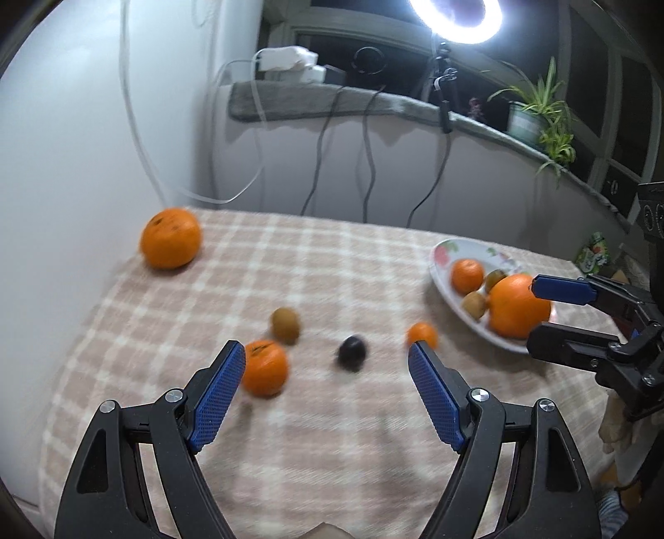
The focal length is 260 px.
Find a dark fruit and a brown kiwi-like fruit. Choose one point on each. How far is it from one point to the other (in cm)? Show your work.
Dark fruit: at (351, 356), depth: about 17.6 cm
Brown kiwi-like fruit: at (284, 321), depth: about 18.9 cm
Difference across the image: about 5.5 cm
Depth difference = 18.9 - 17.6 = 1.3 cm
Straight-line distance = sqrt(difference across the image^2 + depth difference^2) = sqrt(5.5^2 + 1.3^2) = 5.7 cm
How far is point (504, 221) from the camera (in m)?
0.532
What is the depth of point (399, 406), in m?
0.159
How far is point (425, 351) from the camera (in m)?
0.102
